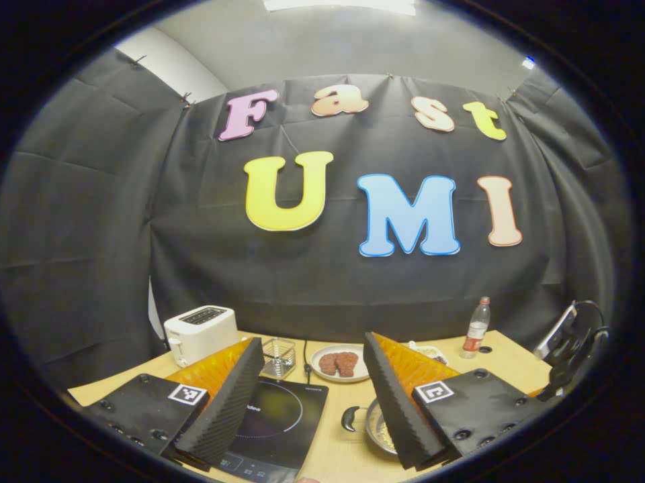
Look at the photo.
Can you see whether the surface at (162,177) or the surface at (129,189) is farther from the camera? the surface at (162,177)
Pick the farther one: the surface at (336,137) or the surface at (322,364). the surface at (336,137)
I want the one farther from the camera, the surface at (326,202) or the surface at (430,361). the surface at (326,202)
